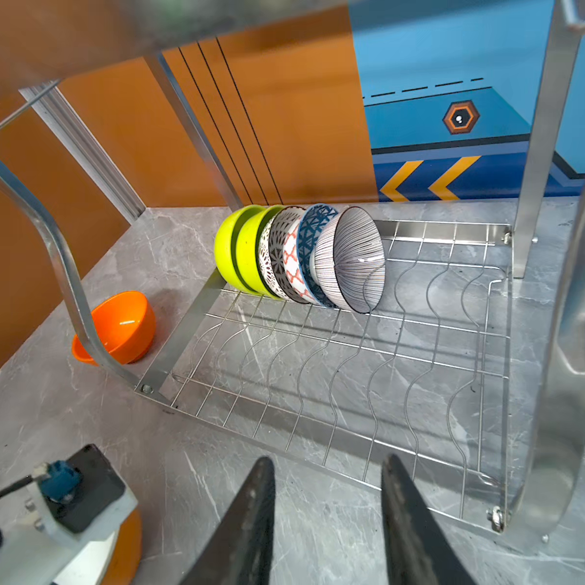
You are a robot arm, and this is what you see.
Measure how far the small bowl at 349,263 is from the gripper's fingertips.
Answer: 0.337 m.
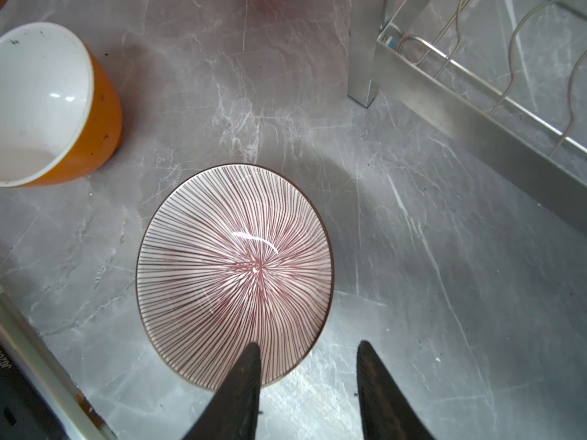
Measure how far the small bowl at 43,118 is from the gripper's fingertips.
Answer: 0.295 m.
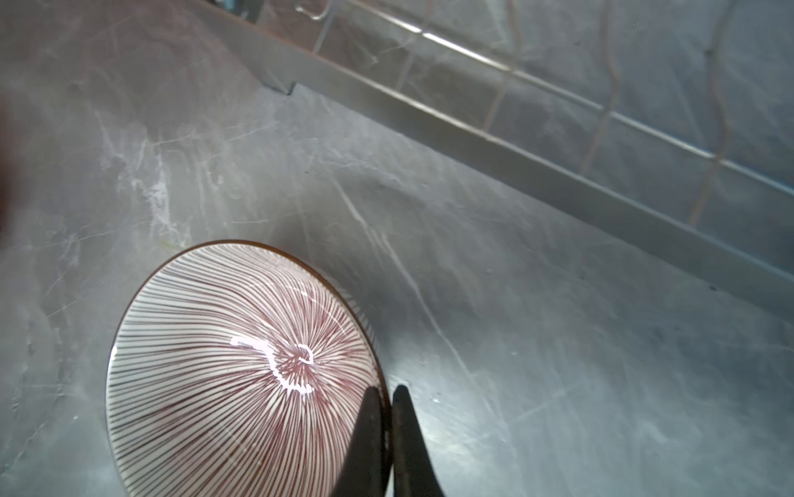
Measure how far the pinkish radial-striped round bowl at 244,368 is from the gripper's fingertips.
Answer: 0.086 m.
